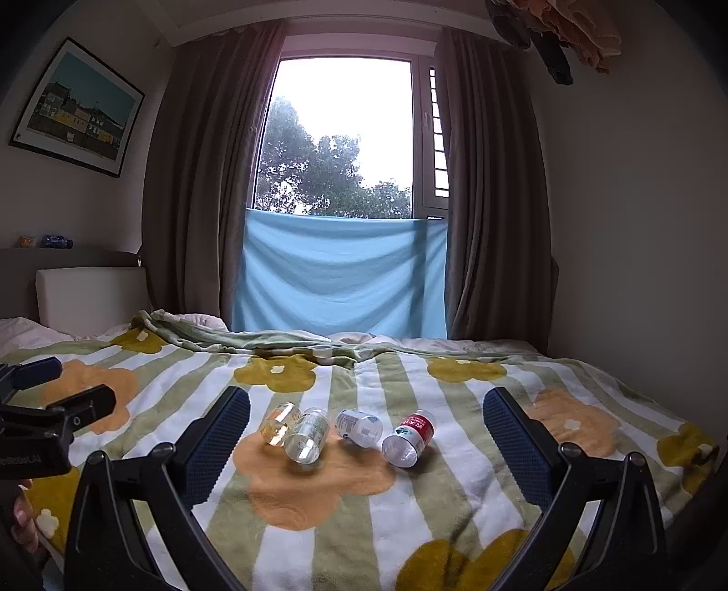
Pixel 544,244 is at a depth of 1.176 m.
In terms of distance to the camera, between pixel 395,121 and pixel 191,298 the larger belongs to pixel 395,121.
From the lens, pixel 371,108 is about 1.305 m away.
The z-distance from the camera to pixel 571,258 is 1.040 m.
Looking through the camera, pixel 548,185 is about 1.138 m away.
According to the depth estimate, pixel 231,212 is 1.141 m from the camera.
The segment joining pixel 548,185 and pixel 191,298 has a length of 1.877 m.
